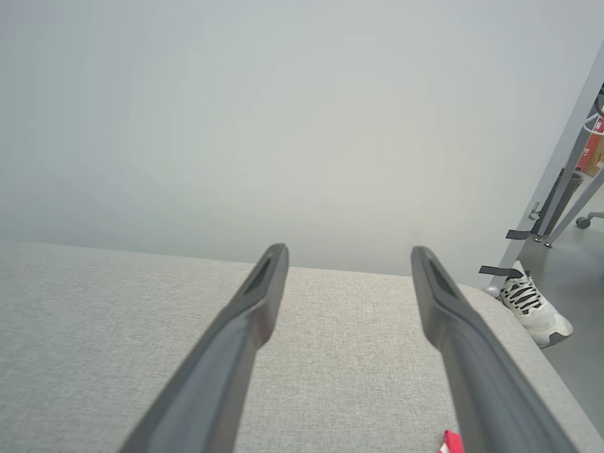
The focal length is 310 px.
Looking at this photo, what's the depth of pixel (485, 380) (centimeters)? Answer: about 5.9 centimeters
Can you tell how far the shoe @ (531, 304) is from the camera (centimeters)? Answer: about 65.0 centimeters
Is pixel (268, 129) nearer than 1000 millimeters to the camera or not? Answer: yes
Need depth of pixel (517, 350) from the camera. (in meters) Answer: about 0.328 meters
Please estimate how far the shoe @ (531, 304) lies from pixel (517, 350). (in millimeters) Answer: about 429 millimeters
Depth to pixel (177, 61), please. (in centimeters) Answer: about 47.0 centimeters
